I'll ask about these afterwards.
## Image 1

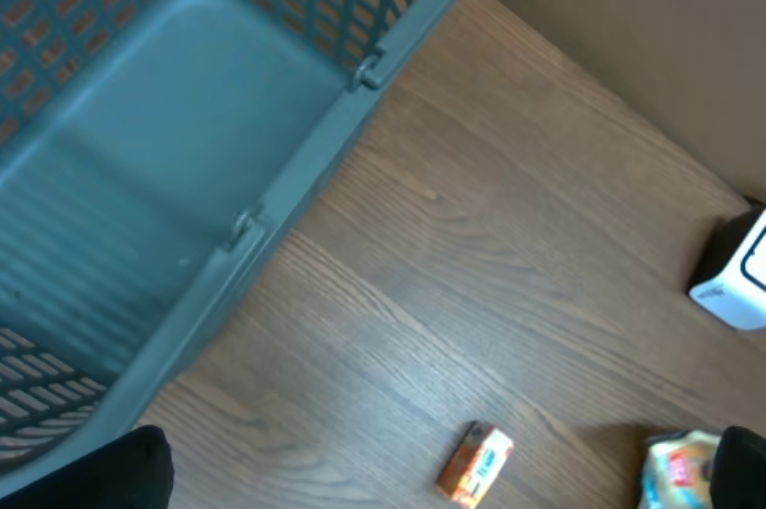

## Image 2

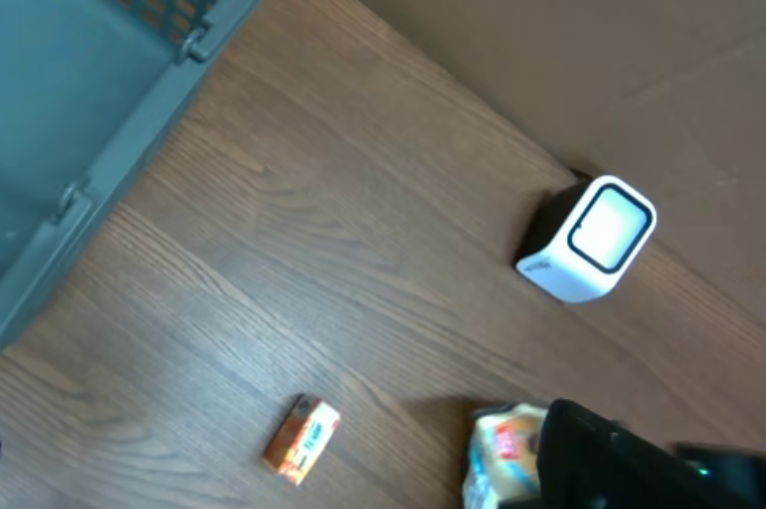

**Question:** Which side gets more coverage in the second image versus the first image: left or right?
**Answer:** right

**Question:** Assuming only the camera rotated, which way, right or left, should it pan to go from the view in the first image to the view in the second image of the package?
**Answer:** right

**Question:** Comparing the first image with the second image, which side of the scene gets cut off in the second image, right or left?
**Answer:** left

